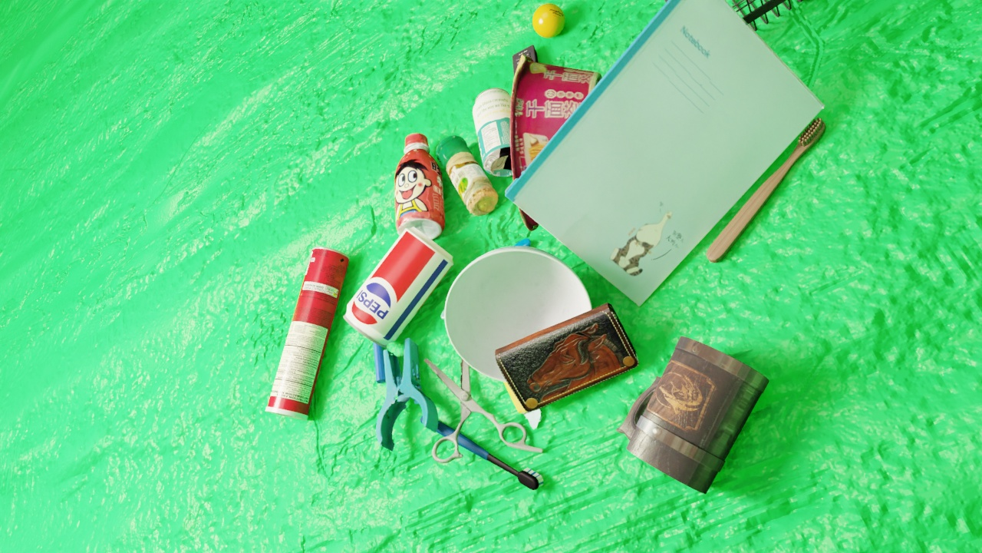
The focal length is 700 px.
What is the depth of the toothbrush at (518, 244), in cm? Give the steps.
Edges: (442, 312), (529, 239)
Real span parallel to the image plane ≈ 12.8 cm
Span in pixels = √((529 − 442)² + (312 − 239)²) = 114 px
Depth = focal length × real span ÷ span in pixels = 700 × 12.8 ÷ 114 = 78.6 cm
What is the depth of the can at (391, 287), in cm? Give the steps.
Edges: (433, 241), (362, 334)
Real span parallel to the image plane ≈ 13.7 cm
Span in pixels = √((433 − 362)² + (334 − 241)²) = 117 px
Depth = focal length × real span ÷ span in pixels = 700 × 13.7 ÷ 117 = 82.0 cm
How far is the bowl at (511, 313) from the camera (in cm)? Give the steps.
Edges: (454, 349), (561, 261)
Real span parallel to the image plane ≈ 14.1 cm
Span in pixels = √((561 − 454)² + (349 − 261)²) = 139 px
Depth = focal length × real span ÷ span in pixels = 700 × 14.1 ÷ 139 = 71.0 cm
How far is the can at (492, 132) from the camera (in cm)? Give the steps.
Edges: (492, 88), (493, 175)
Real span parallel to the image plane ≈ 10.5 cm
Span in pixels = √((493 − 492)² + (175 − 88)²) = 87 px
Depth = focal length × real span ÷ span in pixels = 700 × 10.5 ÷ 87 = 84.5 cm
